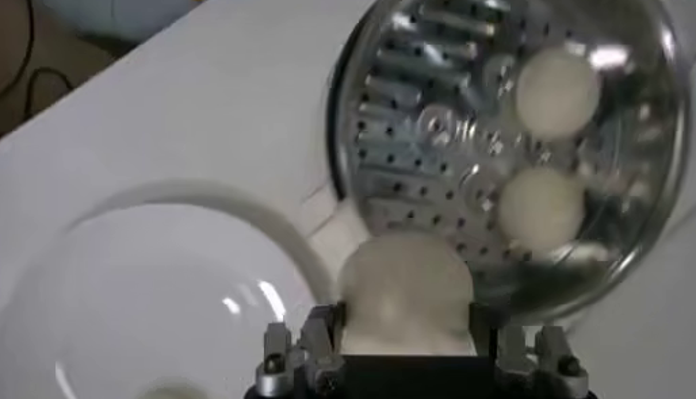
From where the picture was taken, pixel x=597, y=355 is about 60 centimeters away.
From where the picture was taken, pixel x=570, y=11 is about 38 centimeters away.
The depth of pixel x=141, y=382 is 49 centimeters.
Pixel x=344, y=125 is at a depth of 35 centimeters.
The camera sees pixel x=522, y=42 at a depth of 38 centimeters.
From the viewpoint of this photo, pixel x=68, y=390 is 47 centimeters away.
